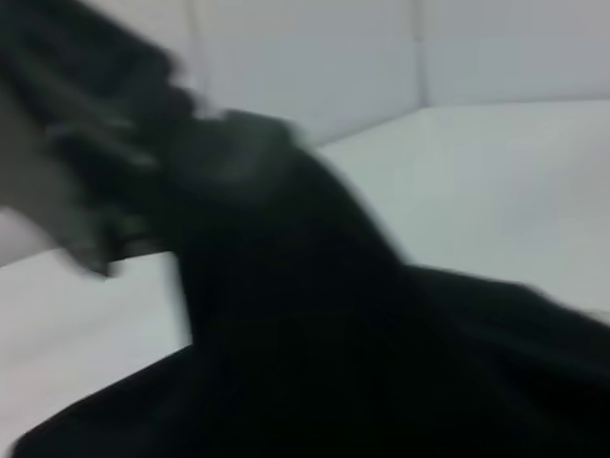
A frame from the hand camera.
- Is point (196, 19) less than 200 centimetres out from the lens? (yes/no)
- yes
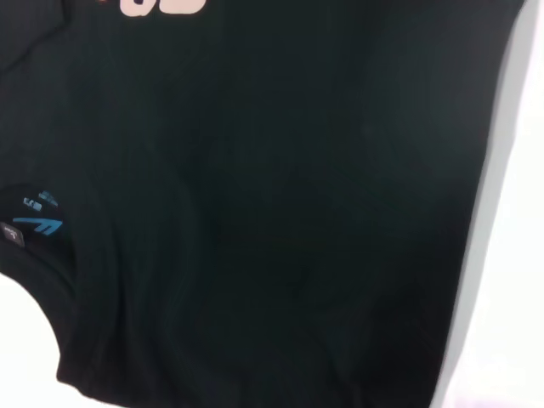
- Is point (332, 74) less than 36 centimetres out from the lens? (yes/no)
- yes
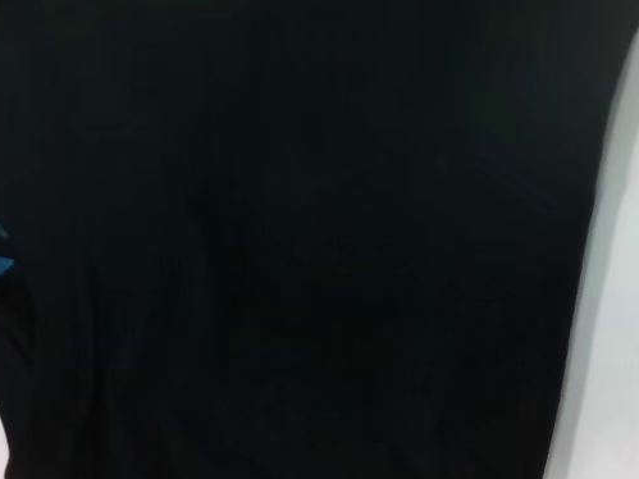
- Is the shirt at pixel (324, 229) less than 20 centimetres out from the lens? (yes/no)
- no
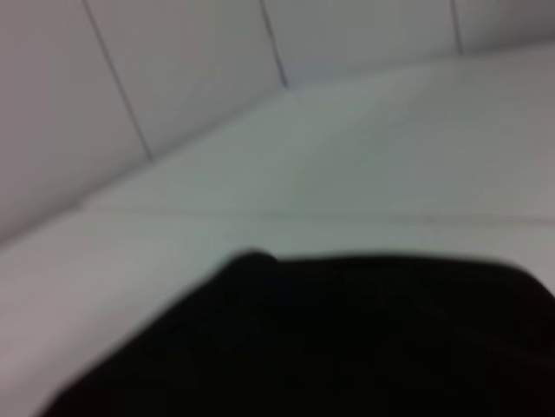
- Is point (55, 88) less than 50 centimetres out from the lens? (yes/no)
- no
